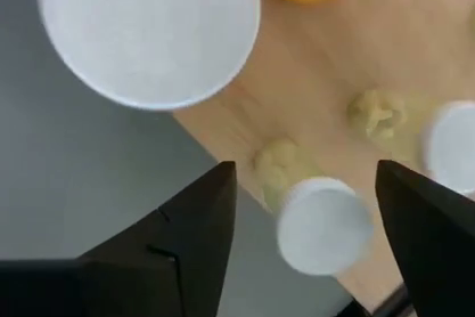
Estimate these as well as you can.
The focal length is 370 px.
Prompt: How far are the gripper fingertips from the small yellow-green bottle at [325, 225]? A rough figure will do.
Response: Estimated at 0.02 metres.

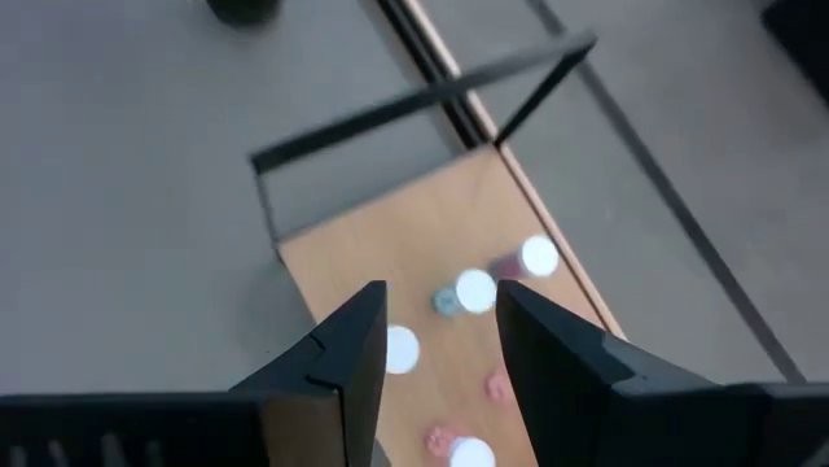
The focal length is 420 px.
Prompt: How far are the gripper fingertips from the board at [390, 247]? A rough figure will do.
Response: Estimated at 0.21 metres.

